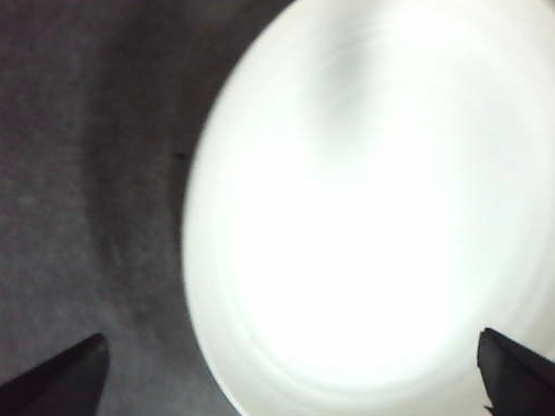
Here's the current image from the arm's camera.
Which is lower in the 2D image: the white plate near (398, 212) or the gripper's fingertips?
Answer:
the gripper's fingertips
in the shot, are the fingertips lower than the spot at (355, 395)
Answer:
no
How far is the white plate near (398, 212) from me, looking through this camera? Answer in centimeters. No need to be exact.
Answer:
approximately 22 centimeters
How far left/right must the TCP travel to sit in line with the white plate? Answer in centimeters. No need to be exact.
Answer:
right by 4 centimeters
